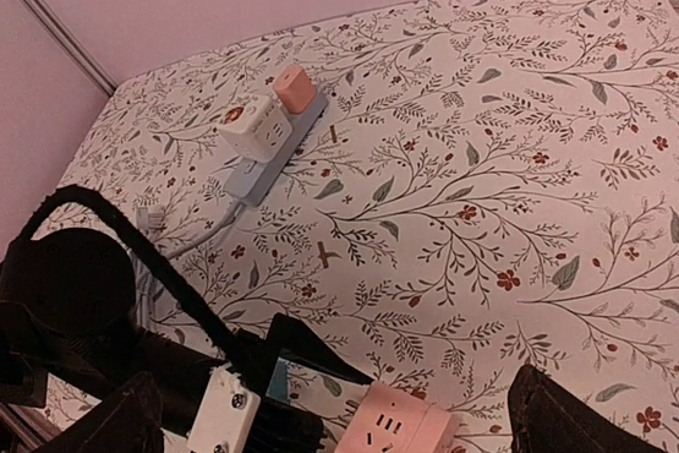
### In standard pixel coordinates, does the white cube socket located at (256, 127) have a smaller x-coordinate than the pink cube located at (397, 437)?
yes

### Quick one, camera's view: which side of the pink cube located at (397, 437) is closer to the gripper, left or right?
left

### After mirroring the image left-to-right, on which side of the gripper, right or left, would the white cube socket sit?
right

